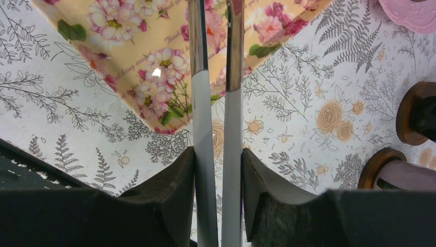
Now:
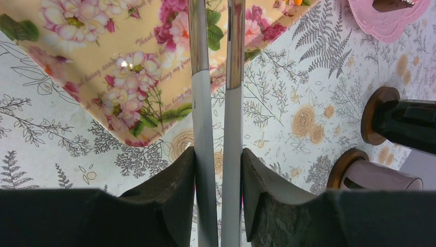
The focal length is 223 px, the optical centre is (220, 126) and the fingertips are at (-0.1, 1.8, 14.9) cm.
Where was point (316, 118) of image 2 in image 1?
[344, 114]
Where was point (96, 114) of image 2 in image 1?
[130, 104]
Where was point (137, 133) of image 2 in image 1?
[165, 122]
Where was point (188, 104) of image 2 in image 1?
[212, 96]
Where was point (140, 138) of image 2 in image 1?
[168, 127]
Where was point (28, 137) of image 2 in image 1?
[75, 123]
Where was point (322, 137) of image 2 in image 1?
[350, 134]
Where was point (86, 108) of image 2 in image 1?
[122, 98]
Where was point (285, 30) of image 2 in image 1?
[306, 24]
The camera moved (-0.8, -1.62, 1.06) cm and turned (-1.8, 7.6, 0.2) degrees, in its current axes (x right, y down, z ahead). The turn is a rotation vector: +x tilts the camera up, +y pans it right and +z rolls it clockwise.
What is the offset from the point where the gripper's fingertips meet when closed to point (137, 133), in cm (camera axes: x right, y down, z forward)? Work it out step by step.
Same point in image 1: (165, 122)
Lens distortion: small
Without the rotation = (165, 122) rotated by (1.8, -7.6, -0.2) degrees = (132, 115)
Disparity in y = 115 − 133 = -18 px
Pixels from centre = 115 − 126 = -11 px
Depth = (focal length × move down − pixels from centre × move ahead) ÷ disparity = (223 × (-1.62) − (-11) × 1.06) ÷ (-18) = (-361.26 − (-11.66)) ÷ (-18) = -349.6 ÷ (-18) = 19.4 cm
Right of the camera = (x − centre x) × depth ÷ focal length = (137 − 220) × 19.4 ÷ 223 = -7.2 cm
Down from the camera = (y − centre y) × depth ÷ focal length = (133 − 126) × 19.4 ÷ 223 = 0.6 cm
From the fingertips = (right, down, depth) − fingertips = (-7.2, 0.6, 19.4) − (-0.1, 1.8, 14.9) = (-7.1, -1.2, 4.5) cm
Between the fingers? no
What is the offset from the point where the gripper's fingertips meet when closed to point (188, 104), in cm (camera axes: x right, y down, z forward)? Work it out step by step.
Same point in image 1: (212, 96)
Lens distortion: small
Without the rotation = (212, 96) rotated by (1.8, -7.6, -0.2) degrees = (182, 88)
Disparity in y = 88 − 104 = -16 px
Pixels from centre = 88 − 126 = -38 px
Depth = (focal length × move down − pixels from centre × move ahead) ÷ disparity = (223 × (-1.62) − (-38) × 1.06) ÷ (-16) = (-361.26 − (-40.28)) ÷ (-16) = -320.98 ÷ (-16) = 20.1 cm
Right of the camera = (x − centre x) × depth ÷ focal length = (188 − 220) × 20.1 ÷ 223 = -2.9 cm
Down from the camera = (y − centre y) × depth ÷ focal length = (104 − 126) × 20.1 ÷ 223 = -2.0 cm
From the fingertips = (right, down, depth) − fingertips = (-2.9, -2.0, 20.1) − (-0.1, 1.8, 14.9) = (-2.8, -3.8, 5.2) cm
Between the fingers? no
